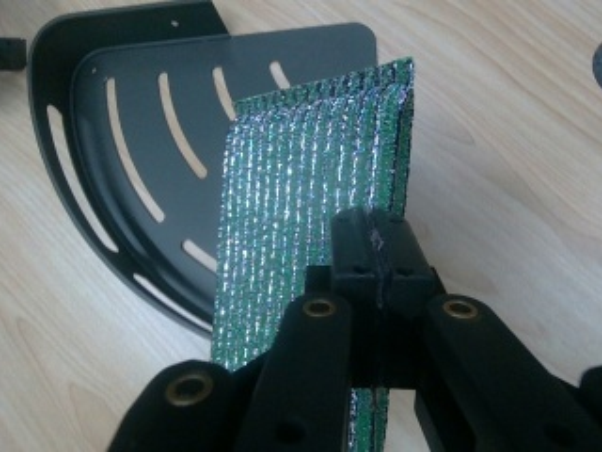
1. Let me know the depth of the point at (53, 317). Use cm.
Approximately 27.8 centimeters.
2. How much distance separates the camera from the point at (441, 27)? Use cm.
Approximately 26.5 centimeters.
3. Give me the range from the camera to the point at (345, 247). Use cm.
Approximately 9.0 centimeters.
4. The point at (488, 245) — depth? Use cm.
Approximately 23.7 centimeters.
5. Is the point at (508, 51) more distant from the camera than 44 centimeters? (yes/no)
No.
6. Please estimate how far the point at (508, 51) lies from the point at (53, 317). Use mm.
Approximately 344 millimeters.
